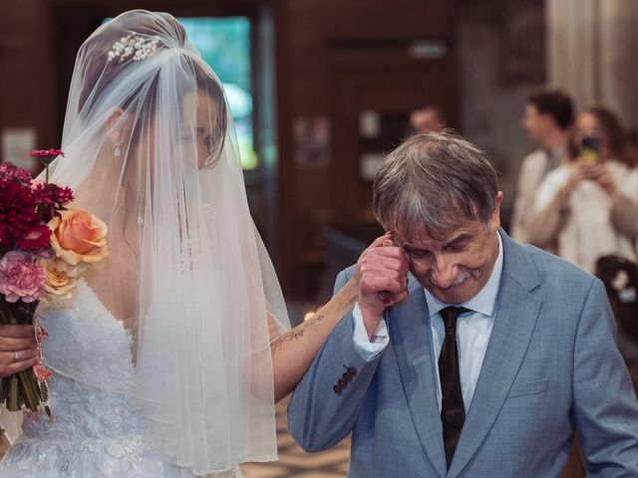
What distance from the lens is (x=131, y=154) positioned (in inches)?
106

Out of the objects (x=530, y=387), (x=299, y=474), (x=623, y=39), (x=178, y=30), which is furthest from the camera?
(x=623, y=39)

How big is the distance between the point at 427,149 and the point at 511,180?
9763mm

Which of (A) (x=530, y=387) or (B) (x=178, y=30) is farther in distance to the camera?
(B) (x=178, y=30)

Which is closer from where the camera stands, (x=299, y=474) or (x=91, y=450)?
(x=91, y=450)

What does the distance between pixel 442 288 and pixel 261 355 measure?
1.97 feet

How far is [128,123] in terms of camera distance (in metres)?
2.70

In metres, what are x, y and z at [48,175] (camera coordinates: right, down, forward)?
(-0.68, -0.16, 2.70)

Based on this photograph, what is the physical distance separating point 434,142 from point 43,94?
9421 millimetres

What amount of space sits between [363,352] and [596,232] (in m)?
3.69

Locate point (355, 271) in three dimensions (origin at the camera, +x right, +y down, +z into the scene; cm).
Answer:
(9, 8, 258)

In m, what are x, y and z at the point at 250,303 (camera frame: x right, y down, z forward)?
(-0.18, 0.17, 2.78)

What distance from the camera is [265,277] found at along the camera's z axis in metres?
2.93

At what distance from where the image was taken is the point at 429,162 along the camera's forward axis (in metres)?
2.29

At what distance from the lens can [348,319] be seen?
2469 mm

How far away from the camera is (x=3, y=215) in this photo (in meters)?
2.36

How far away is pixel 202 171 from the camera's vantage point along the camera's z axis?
2799mm

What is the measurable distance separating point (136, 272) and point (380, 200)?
681mm

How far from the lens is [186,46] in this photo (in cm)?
276

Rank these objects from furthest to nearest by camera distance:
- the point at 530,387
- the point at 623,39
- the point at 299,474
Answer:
the point at 623,39 → the point at 299,474 → the point at 530,387

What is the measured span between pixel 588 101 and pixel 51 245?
22.8 ft

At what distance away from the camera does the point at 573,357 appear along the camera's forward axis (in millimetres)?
2338
